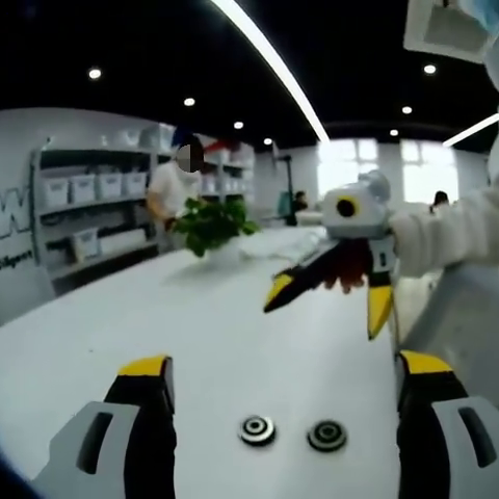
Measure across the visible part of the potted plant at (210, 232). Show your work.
Physical span ≈ 26.1 cm
Edge pixels: (196, 254), (232, 201)
Span in the image = √((232 − 196)² + (254 − 201)²) = 64 px
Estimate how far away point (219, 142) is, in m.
3.755
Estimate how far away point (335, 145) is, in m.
4.740
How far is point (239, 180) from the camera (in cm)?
419.1
